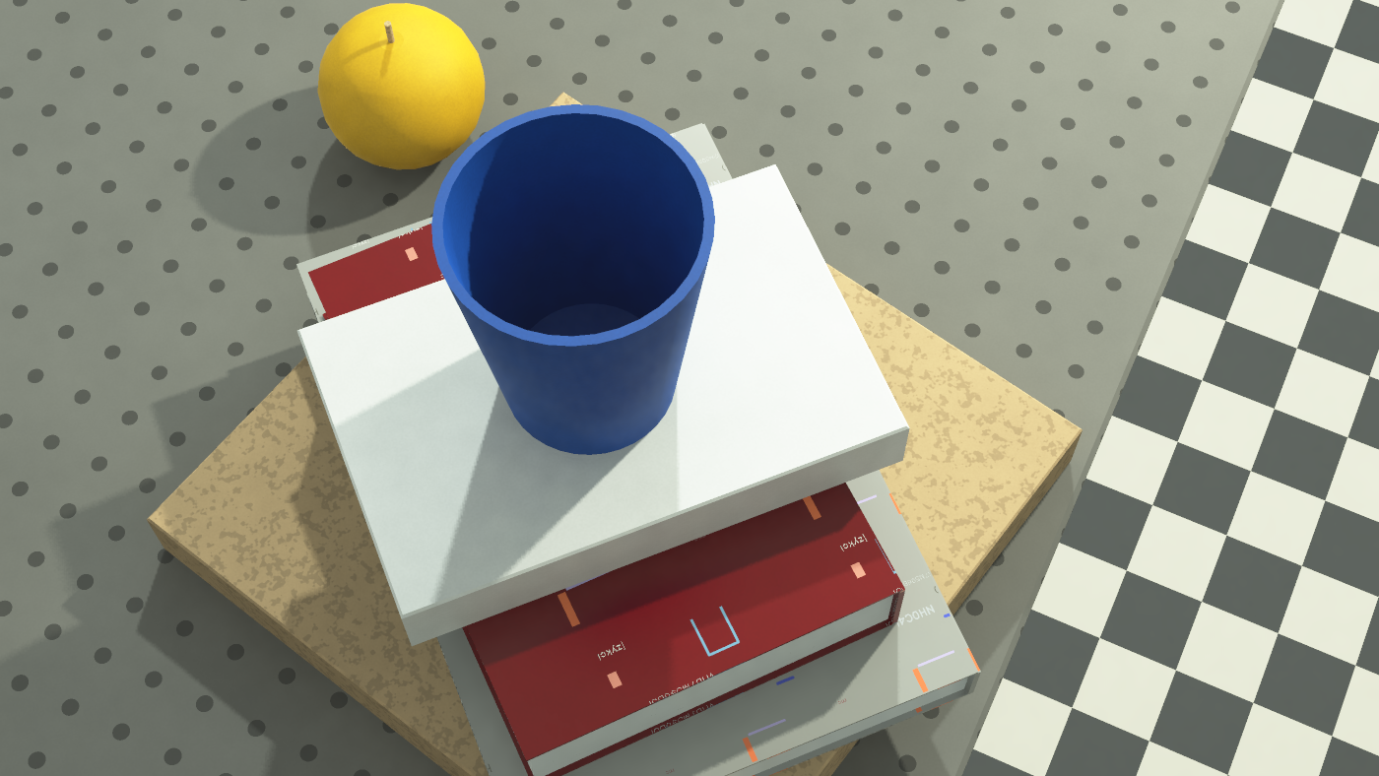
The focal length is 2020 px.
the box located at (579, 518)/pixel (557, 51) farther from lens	pixel (557, 51)
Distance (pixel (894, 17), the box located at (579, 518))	12.1 inches
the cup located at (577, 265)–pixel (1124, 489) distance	37.5 inches
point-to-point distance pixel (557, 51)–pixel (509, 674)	11.8 inches
